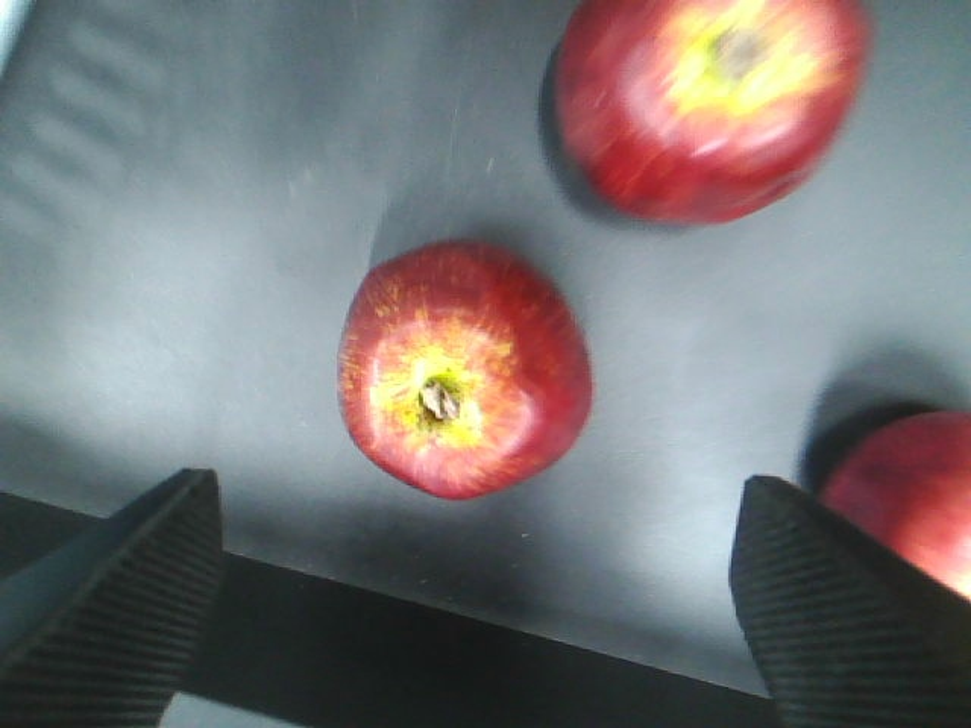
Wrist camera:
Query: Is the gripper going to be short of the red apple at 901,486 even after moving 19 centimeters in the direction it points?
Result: no
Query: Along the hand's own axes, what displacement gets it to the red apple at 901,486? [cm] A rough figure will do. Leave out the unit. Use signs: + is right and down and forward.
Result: [+12, +4, +8]
